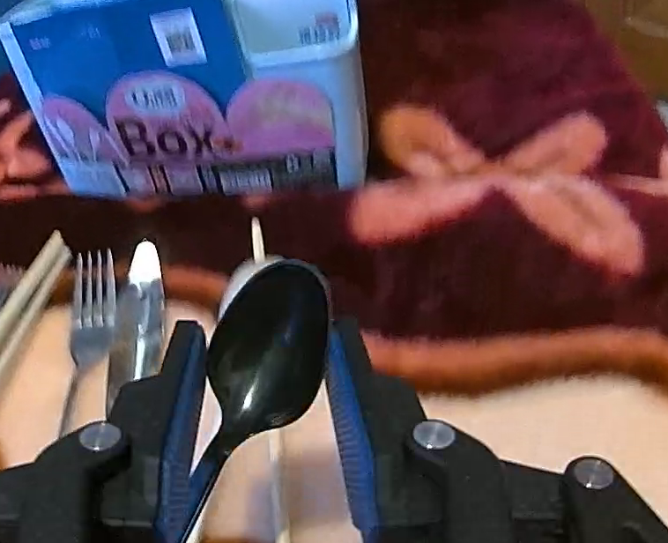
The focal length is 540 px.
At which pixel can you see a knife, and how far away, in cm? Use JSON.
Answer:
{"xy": [140, 317], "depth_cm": 22.6}

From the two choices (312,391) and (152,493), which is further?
(312,391)

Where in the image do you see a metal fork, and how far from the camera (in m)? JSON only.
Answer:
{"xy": [88, 326], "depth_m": 0.227}

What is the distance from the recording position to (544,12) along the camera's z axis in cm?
39.0

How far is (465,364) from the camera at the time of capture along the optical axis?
0.198m

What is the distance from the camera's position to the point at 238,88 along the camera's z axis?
234 millimetres

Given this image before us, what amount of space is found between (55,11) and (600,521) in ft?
0.892

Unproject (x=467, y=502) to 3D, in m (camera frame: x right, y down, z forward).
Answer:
(0.019, 0.032, 0.070)

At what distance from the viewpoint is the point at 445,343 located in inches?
8.06

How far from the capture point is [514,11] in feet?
1.303

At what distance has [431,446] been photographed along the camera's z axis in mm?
81

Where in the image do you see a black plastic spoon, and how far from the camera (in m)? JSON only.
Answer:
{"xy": [269, 362], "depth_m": 0.120}

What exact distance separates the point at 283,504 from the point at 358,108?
18.4 cm

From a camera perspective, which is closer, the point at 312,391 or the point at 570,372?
the point at 312,391

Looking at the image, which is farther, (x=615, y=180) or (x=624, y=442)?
(x=615, y=180)

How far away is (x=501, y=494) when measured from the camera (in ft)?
0.233

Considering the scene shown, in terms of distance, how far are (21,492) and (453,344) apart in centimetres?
16.4

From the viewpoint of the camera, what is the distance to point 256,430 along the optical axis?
11.9 cm

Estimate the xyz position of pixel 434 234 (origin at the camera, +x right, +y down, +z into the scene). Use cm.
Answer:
(4.6, -1.6, 24.2)

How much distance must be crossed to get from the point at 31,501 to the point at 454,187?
0.233 m
